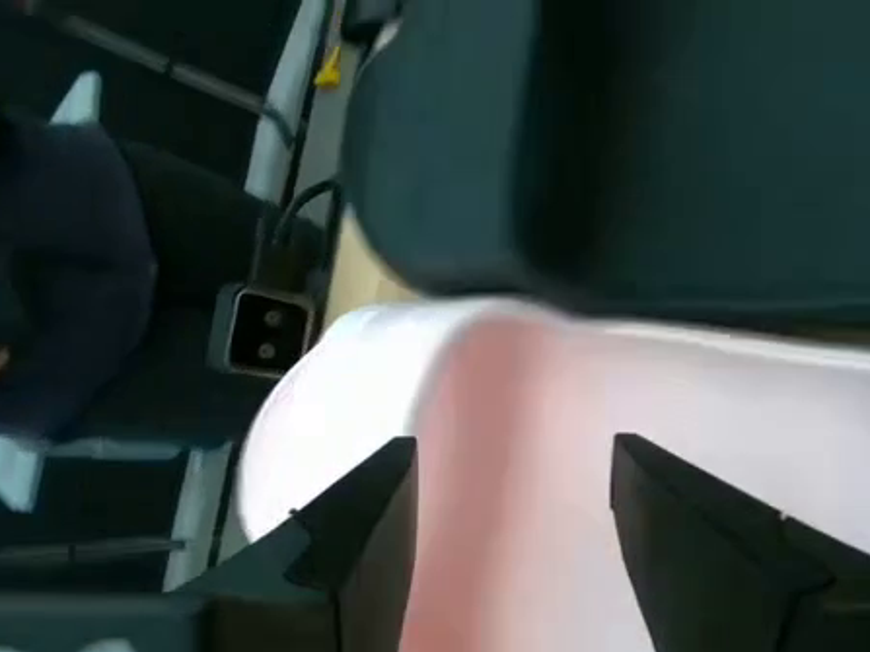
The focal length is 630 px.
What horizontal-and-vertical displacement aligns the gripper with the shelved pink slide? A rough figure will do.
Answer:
Left by 2 cm and up by 0 cm.
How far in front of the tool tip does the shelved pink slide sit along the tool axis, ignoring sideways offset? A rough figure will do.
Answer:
3 cm.
